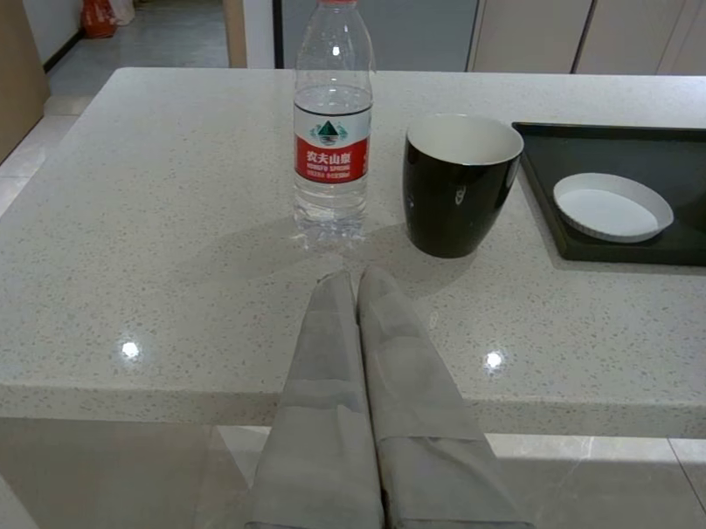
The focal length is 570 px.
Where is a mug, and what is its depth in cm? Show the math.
Pixel: (462, 147)
Edge pixels: (454, 256), (466, 115)
Size in pixels = sqrt((466 - 454)^2 + (256 - 115)^2) = 142 px
Physical size ≈ 12.1 cm
Depth = focal length * physical size / size in pixels = 570 * 12.1 / 142 = 48.6 cm
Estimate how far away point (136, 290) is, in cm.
45.7
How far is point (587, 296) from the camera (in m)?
0.46
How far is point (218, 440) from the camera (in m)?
1.25
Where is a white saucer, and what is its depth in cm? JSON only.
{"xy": [613, 208], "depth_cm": 53.7}
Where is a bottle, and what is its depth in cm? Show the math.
Pixel: (334, 66)
Edge pixels: (294, 114), (370, 117)
Size in pixels = sqrt((370 - 294)^2 + (117 - 114)^2) = 76 px
Physical size ≈ 5.8 cm
Depth = focal length * physical size / size in pixels = 570 * 5.8 / 76 = 43.5 cm
